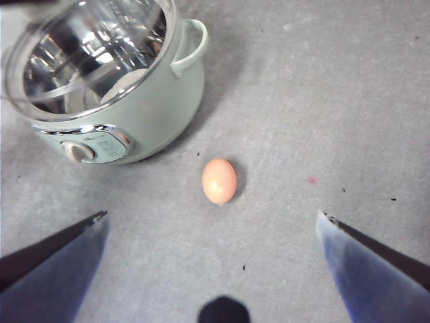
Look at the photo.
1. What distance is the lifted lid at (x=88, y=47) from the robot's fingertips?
42.3 cm
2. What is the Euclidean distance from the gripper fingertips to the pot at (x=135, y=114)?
25.1 cm
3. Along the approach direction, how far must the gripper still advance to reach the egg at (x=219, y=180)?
21.8 cm
